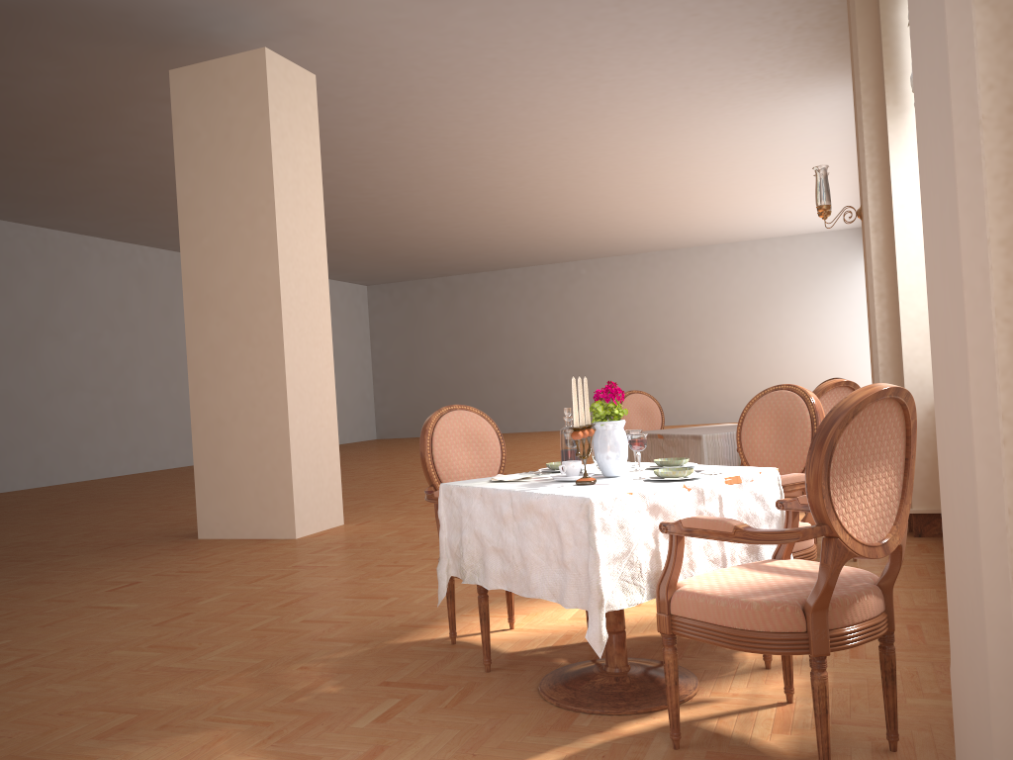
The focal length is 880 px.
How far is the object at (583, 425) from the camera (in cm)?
260.5
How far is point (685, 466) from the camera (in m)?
2.95
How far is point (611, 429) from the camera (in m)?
2.71
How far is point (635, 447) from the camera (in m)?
2.84
